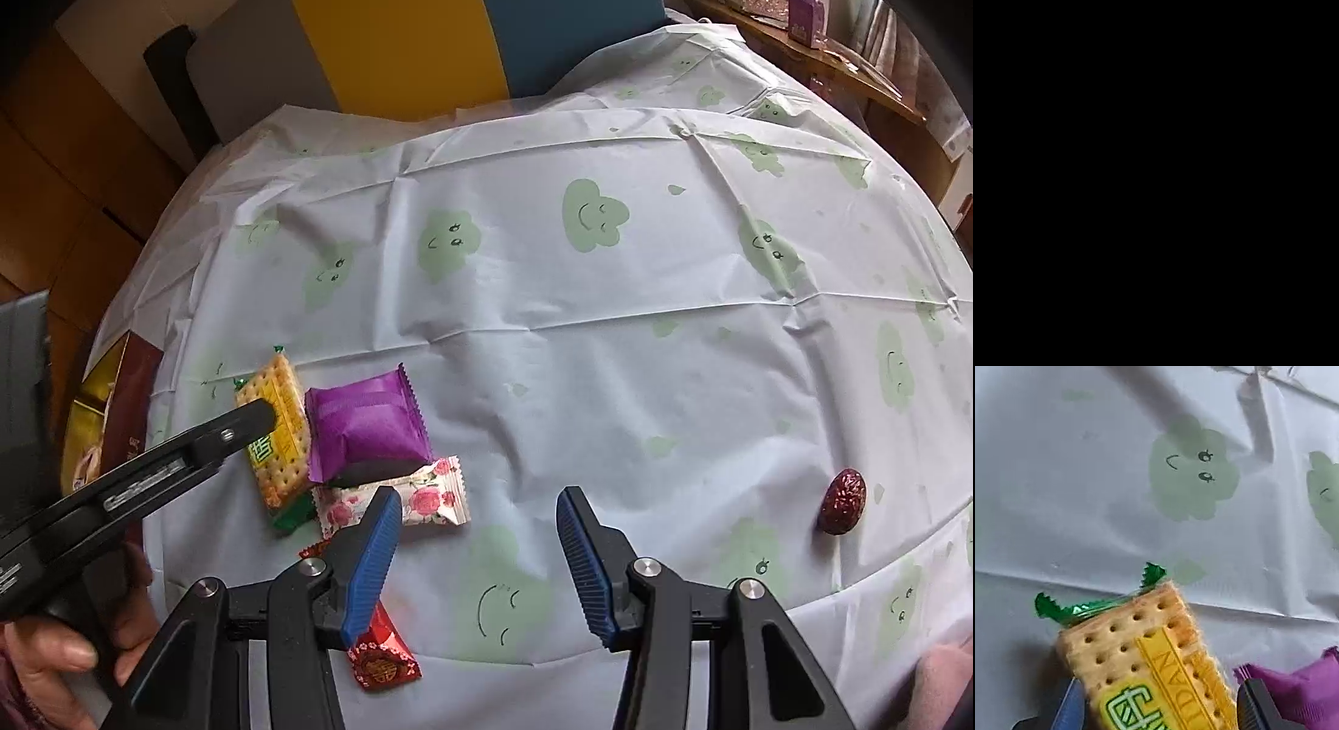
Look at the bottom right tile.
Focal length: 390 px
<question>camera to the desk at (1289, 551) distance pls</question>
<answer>about 187 mm</answer>
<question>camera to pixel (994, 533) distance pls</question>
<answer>about 154 mm</answer>
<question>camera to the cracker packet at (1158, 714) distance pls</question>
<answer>about 121 mm</answer>
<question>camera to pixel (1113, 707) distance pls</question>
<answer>about 119 mm</answer>
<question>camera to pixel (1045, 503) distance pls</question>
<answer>about 166 mm</answer>
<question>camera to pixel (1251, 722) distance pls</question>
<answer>about 97 mm</answer>
